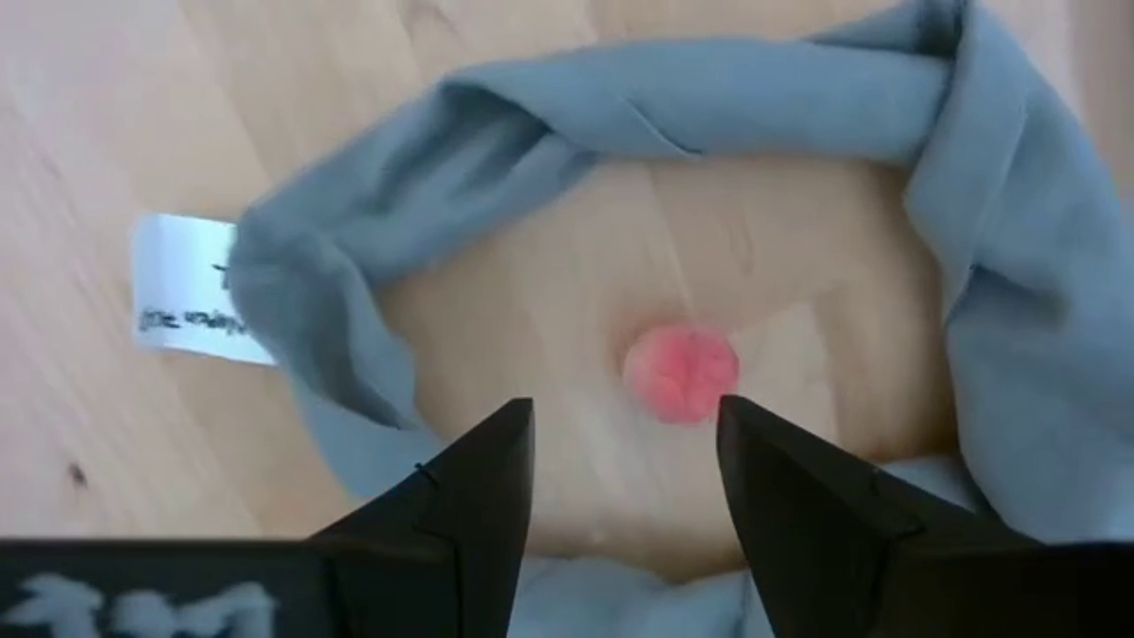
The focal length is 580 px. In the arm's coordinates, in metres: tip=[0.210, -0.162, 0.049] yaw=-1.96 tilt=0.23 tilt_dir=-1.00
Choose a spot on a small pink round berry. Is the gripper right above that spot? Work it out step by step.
Small pink round berry: pixel (681, 371)
Spot straight below the gripper: (575, 350)
Gap right in the picture ≈ 0.028 m
Gap up in the picture ≈ -0.003 m
Picture right, in the arm's axes = (cos(yaw), sin(yaw)) = (cos(-1.96), sin(-1.96)) = (-0.379, -0.925)
Picture up, in the arm's axes = (-sin(yaw), cos(yaw)) = (0.925, -0.379)
Move = gap right · picture right + gap up · picture up = 0.028 · (-0.379, -0.925) + (-0.003) · (0.925, -0.379) = (-0.013, -0.025) m
Goal = tip + move = (0.210, -0.162) + (-0.013, -0.025) = (0.197, -0.187) m
Distance to move = √((-0.013)² + (-0.025)²) = 0.028 m
Lined up (within 0.02 m)? 0.028 ≥ 0.02, so no
